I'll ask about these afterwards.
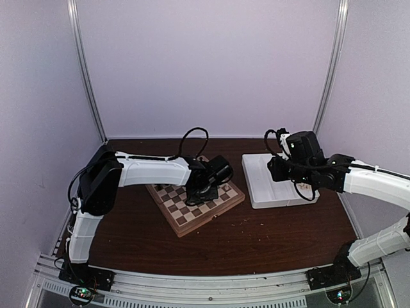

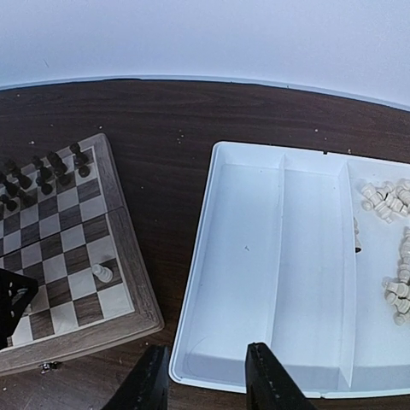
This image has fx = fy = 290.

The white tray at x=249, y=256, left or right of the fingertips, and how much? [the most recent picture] Right by 49 mm
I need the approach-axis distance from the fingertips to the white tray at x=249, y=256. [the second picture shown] 197 mm
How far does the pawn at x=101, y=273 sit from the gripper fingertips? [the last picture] 203 mm
